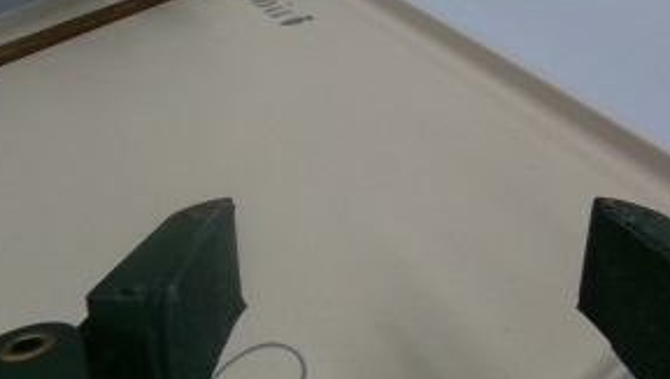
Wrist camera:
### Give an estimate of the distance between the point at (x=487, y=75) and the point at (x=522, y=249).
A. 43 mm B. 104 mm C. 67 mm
B

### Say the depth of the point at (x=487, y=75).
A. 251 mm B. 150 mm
A

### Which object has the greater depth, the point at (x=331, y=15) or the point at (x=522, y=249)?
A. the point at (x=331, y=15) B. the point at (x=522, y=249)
A

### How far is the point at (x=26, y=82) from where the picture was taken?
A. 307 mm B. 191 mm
A

